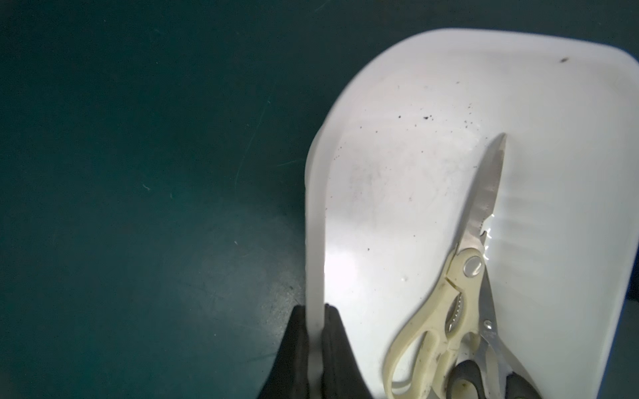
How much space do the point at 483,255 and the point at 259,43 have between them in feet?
0.71

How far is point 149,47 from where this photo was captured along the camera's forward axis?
15.2 centimetres

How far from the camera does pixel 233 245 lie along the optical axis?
16.8 centimetres

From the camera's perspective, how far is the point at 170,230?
16.3 cm

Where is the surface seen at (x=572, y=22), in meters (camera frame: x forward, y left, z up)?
(0.176, -0.201, 0.132)

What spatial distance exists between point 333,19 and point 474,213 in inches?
6.45

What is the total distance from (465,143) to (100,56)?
0.834 feet

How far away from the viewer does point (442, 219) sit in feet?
0.52

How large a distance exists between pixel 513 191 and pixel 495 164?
2.0 cm

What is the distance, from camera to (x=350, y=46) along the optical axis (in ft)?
0.54

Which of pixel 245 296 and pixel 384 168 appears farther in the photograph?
pixel 245 296

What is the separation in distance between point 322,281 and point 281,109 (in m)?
0.13

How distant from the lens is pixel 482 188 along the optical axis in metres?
0.15

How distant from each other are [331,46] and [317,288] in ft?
0.52

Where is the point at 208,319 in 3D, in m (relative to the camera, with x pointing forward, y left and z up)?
(0.172, 0.085, -0.085)

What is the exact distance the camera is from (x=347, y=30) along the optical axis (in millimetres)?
162

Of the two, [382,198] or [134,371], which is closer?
[382,198]

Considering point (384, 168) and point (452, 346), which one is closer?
point (384, 168)

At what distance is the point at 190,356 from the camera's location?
0.17 m

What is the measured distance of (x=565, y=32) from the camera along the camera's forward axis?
17.6 cm

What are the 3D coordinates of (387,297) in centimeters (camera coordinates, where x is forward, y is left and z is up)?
(16.1, -4.8, -6.5)
